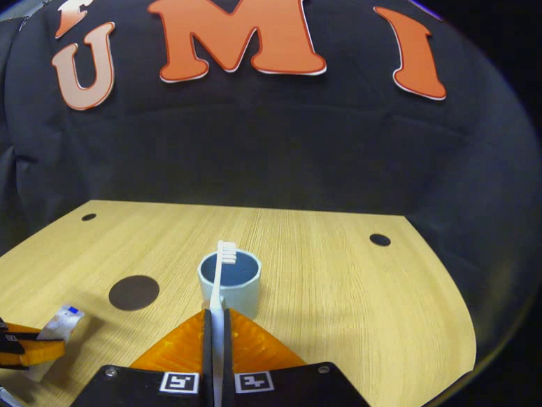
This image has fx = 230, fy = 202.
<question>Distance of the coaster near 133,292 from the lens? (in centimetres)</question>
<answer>about 28cm</answer>
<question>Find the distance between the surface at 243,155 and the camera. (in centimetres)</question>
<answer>about 53cm</answer>
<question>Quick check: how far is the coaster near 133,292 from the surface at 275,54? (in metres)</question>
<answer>about 0.57m</answer>
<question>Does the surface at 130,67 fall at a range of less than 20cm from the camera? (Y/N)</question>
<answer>N</answer>
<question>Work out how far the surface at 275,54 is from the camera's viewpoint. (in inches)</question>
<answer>about 15in</answer>
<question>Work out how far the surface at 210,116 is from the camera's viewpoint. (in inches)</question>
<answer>about 19in</answer>
